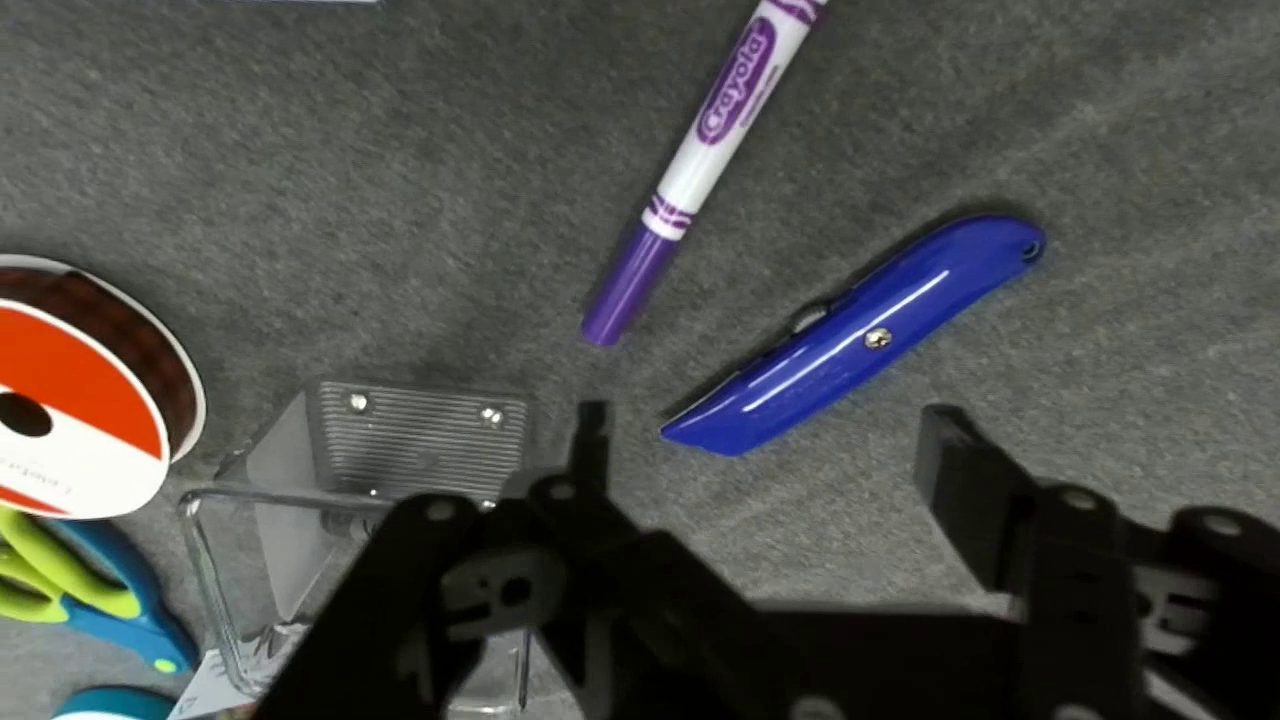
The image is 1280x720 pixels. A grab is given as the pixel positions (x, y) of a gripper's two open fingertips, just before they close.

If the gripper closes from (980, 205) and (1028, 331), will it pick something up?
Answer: No

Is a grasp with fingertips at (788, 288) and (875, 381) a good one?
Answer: Yes

